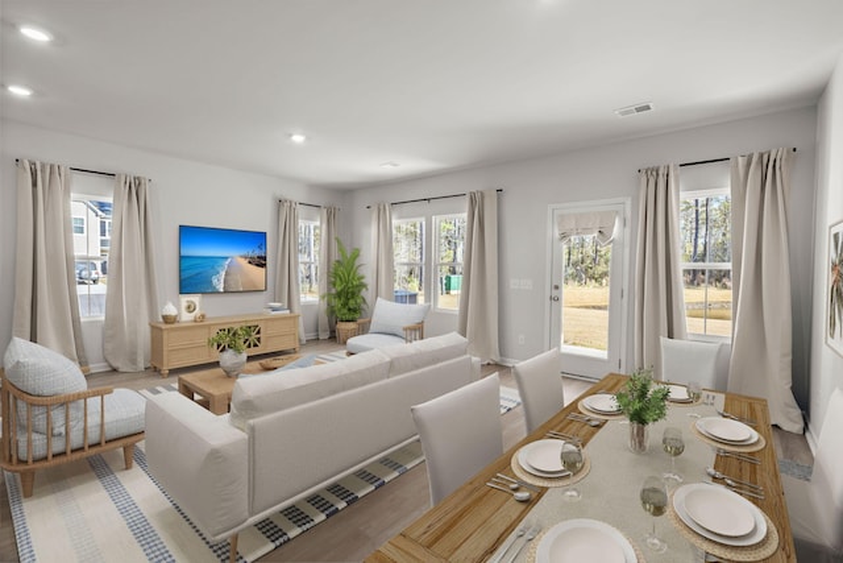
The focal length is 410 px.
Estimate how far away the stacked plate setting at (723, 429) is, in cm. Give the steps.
Edges: (696, 423), (758, 438)
True size ~ 26.4 cm
Size in the image = sqrt((758 - 696)**2 + (438 - 423)**2) = 64 px
Distance from the camera = focal length * true size / size in the image = 410 * 26.4 / 64 = 169.1 cm
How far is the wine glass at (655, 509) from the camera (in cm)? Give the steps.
Edges: (653, 475), (653, 551)
True size ~ 19.0 cm
Size in the image = 551 - 475 = 76 px
Distance from the camera = focal length * true size / size in the image = 410 * 19.0 / 76 = 102.5 cm
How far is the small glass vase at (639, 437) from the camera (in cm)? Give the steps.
Edges: (638, 422), (638, 453)
True size ~ 11.5 cm
Size in the image = 453 - 422 = 31 px
Distance from the camera = focal length * true size / size in the image = 410 * 11.5 / 31 = 152.1 cm
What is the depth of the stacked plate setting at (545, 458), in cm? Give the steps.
Edges: (516, 456), (561, 456)
True size ~ 15.8 cm
Size in the image = 561 - 516 = 45 px
Distance from the camera = focal length * true size / size in the image = 410 * 15.8 / 45 = 144.0 cm
